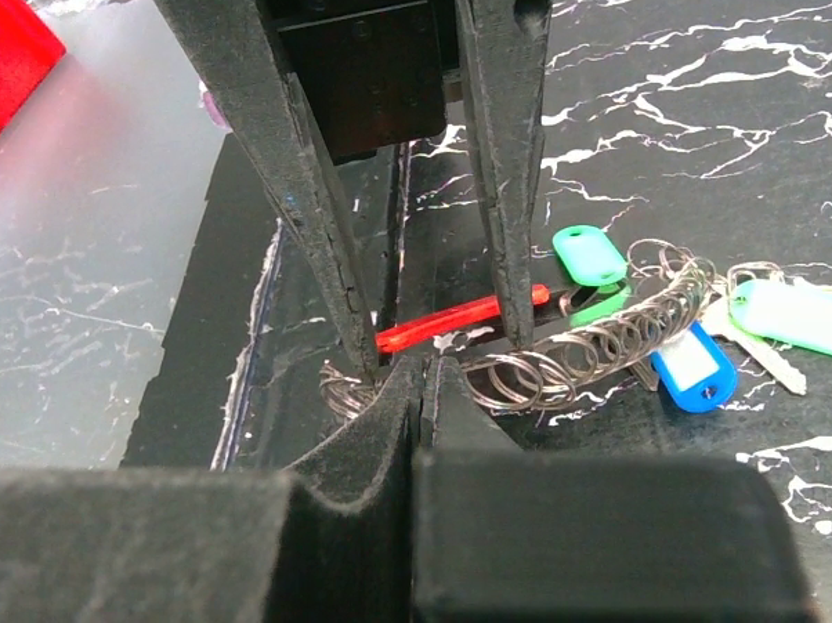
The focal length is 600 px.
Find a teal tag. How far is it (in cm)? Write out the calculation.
Position in the image: (796, 315)
Opposite edges: (797, 346), (813, 289)
Apparent size = √((813 − 797)² + (346 − 289)²) = 59 px
Real size ≈ 2.2 cm
Depth = focal length × real size ÷ apparent size = 600 × 2.2 ÷ 59 = 22.4 cm
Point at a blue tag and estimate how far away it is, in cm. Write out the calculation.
Position in the image: (695, 368)
Opposite edges: (669, 392), (721, 352)
Apparent size = √((721 − 669)² + (392 − 352)²) = 66 px
Real size ≈ 2.1 cm
Depth = focal length × real size ÷ apparent size = 600 × 2.1 ÷ 66 = 19.1 cm
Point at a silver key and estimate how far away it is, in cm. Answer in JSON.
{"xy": [756, 343], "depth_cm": 21.6}
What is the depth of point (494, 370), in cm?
16.0
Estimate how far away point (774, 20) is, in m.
0.32
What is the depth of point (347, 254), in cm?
14.3
